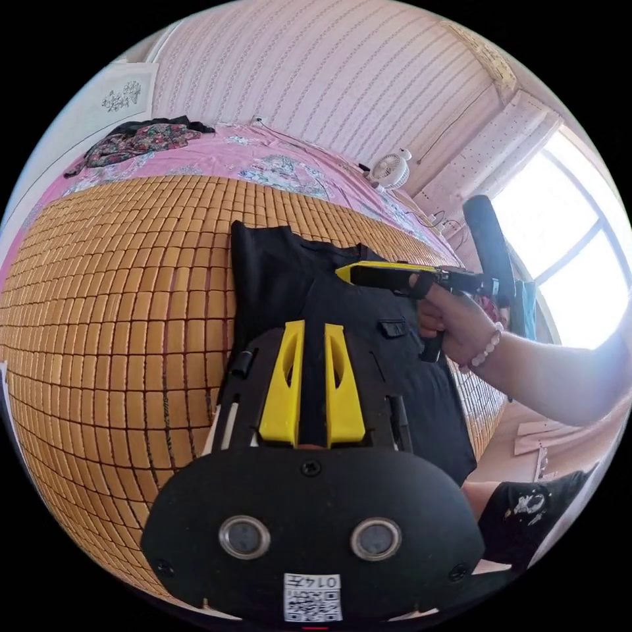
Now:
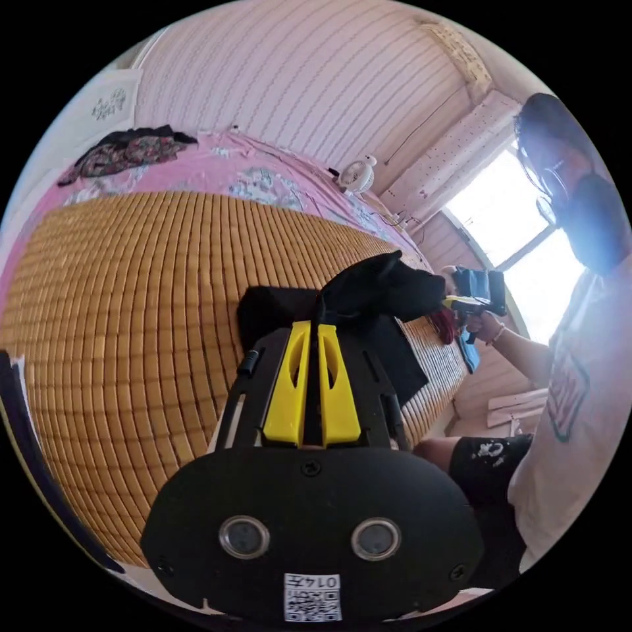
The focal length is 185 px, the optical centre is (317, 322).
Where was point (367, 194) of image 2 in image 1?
[400, 193]
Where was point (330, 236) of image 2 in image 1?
[363, 230]
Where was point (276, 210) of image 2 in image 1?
[296, 197]
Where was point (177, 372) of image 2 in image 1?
[128, 413]
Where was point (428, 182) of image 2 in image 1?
[464, 184]
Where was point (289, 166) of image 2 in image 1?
[315, 158]
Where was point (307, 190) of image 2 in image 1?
[335, 181]
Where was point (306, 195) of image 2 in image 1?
[334, 186]
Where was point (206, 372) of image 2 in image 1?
[164, 420]
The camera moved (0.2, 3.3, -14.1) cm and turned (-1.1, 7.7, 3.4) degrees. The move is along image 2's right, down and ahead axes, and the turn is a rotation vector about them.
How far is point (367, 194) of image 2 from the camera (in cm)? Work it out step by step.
Same point in image 1: (400, 193)
Lens distortion: too large to triangulate
Depth by eye ≈ 156.4 cm
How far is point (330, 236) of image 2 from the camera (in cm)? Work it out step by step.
Same point in image 1: (363, 230)
Lens distortion: too large to triangulate
Depth by eye ≈ 69.5 cm
